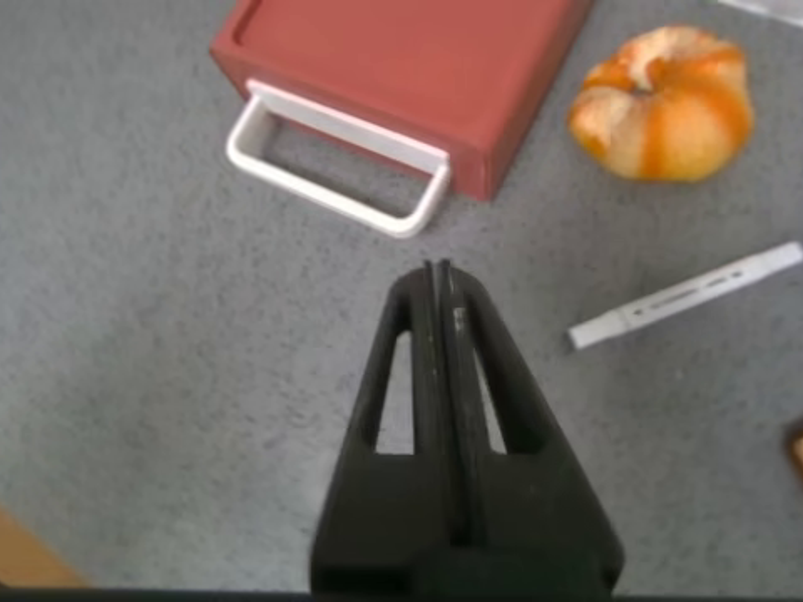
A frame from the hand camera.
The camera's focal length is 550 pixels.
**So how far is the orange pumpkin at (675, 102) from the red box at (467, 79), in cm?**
12.3 centimeters

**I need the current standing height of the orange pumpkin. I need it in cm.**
4.7 centimeters

